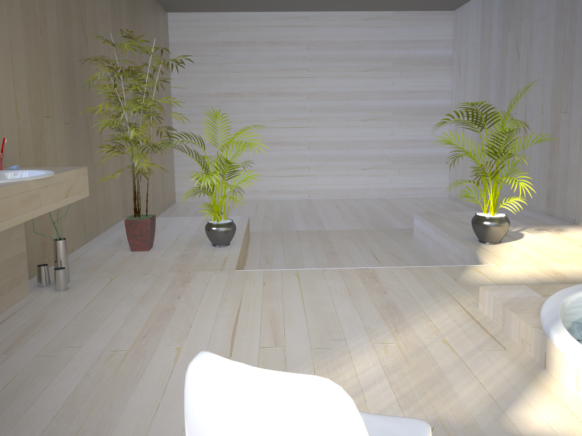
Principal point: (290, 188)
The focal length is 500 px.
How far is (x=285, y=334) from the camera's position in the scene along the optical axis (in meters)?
2.44

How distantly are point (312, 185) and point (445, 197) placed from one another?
2.24 metres

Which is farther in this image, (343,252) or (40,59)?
(343,252)

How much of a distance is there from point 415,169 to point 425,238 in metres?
3.38

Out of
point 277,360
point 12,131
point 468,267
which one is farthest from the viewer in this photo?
point 468,267

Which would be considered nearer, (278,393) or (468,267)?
(278,393)

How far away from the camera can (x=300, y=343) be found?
233 cm

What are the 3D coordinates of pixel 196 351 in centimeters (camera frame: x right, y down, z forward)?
(-43, 74, 227)

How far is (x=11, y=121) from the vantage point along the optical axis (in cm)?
315

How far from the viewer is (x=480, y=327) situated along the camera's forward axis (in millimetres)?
2487

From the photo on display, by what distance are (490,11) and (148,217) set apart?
5.34 metres

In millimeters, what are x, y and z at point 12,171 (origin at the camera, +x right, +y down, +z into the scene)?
(-1459, -88, 2638)

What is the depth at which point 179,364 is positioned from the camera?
215 cm

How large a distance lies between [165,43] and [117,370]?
21.3 feet

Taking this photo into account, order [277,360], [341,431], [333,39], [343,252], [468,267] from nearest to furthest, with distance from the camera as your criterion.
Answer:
[341,431]
[277,360]
[468,267]
[343,252]
[333,39]

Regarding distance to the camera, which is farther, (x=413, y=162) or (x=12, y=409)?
(x=413, y=162)

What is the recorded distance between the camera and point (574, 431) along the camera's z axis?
5.44ft

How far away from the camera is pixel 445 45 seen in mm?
8135

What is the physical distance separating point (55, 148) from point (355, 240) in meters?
3.09

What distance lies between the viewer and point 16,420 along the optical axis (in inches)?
69.1

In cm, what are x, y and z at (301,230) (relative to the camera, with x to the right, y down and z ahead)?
(13, 51, 600)

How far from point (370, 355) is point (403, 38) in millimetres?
6831

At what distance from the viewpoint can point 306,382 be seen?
69 cm
